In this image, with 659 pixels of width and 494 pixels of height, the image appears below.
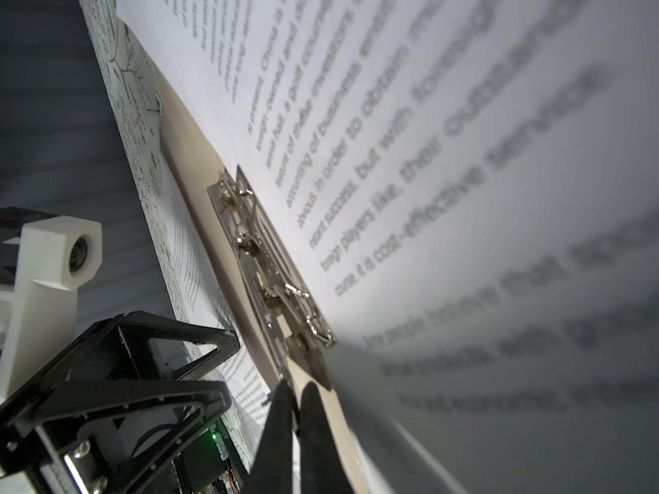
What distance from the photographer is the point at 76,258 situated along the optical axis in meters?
0.137

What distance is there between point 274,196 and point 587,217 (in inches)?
2.71

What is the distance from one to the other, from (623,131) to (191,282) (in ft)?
1.073

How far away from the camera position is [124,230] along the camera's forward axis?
0.535m

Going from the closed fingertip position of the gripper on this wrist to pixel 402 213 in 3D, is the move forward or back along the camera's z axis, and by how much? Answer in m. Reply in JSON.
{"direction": "back", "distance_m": 0.043}

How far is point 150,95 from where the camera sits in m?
0.201

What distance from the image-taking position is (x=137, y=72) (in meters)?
0.209

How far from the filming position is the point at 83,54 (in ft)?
1.449

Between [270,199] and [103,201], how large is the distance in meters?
0.599

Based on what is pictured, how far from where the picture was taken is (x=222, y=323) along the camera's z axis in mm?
230

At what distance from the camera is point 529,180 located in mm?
39

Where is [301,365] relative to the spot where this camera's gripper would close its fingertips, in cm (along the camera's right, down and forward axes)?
(0.0, -0.7, 1.1)

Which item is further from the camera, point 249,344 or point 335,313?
point 249,344

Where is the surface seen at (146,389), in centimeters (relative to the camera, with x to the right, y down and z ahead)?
(-9.4, 6.9, 13.4)

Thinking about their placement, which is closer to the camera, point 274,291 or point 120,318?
point 274,291

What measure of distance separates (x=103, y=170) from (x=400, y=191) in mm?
645

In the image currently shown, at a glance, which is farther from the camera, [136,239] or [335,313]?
[136,239]

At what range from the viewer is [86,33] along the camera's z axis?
1.440ft

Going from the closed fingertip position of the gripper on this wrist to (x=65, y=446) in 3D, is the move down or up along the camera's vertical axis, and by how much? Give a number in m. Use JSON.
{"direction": "down", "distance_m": 0.038}

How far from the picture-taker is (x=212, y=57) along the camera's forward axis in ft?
0.279

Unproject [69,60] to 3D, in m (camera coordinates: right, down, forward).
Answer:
(-0.453, -0.306, 0.431)

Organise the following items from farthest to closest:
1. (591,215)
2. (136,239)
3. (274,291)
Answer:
(136,239), (274,291), (591,215)

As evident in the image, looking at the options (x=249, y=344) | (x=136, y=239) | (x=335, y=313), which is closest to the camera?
(x=335, y=313)

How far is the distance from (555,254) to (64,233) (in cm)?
18.2

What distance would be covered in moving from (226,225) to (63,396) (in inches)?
4.46

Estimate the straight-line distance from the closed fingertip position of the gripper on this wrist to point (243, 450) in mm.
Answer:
315

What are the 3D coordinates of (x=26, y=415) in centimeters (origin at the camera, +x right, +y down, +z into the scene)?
(-13.7, 7.1, 11.2)
